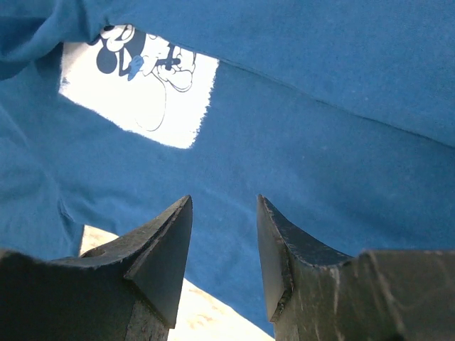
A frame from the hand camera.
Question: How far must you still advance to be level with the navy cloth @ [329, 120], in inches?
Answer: Roughly 2.6 inches

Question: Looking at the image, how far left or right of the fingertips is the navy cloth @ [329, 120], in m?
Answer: Right 0.071 meters

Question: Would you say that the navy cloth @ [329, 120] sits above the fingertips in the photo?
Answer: Yes

